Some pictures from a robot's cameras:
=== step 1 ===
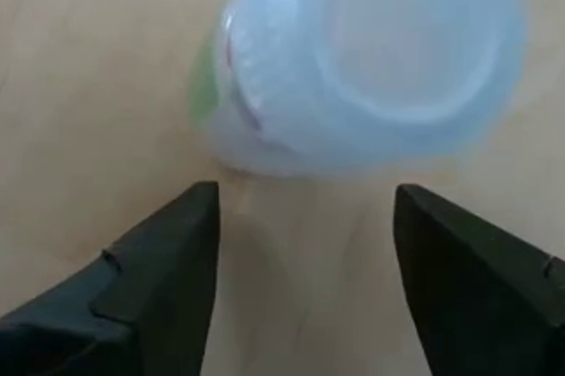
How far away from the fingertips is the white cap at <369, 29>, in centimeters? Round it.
6 cm
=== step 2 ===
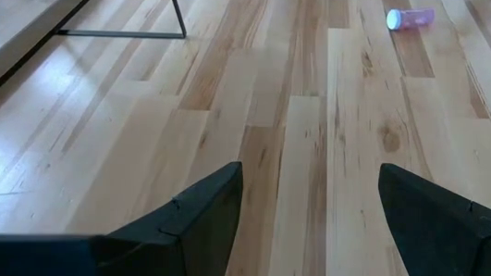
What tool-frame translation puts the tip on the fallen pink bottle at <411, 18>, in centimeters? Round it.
16 cm right, 5 cm up, 36 cm forward
